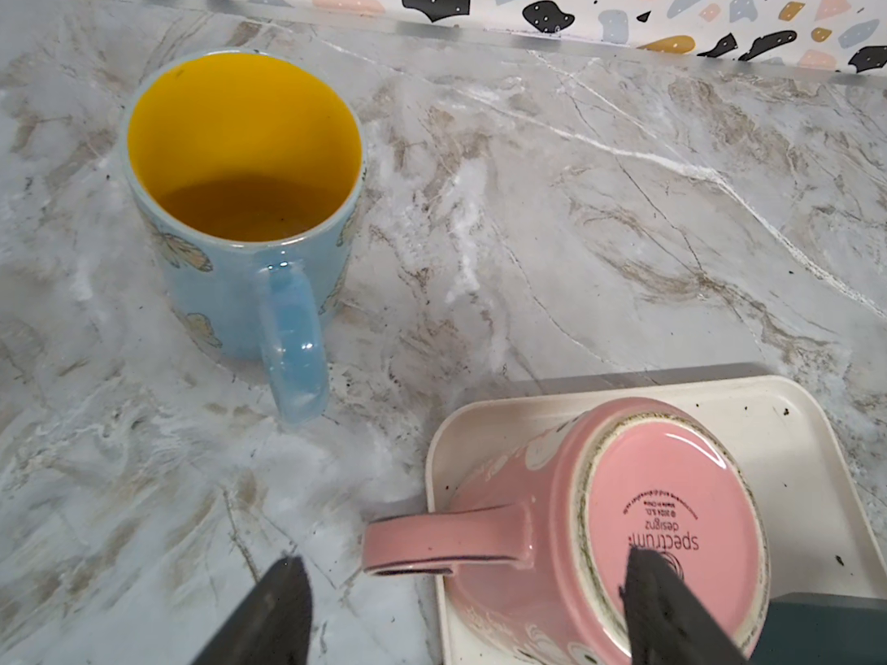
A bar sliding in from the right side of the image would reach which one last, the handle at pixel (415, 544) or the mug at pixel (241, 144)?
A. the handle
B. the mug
B. the mug
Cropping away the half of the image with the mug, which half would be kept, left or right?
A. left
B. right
B. right
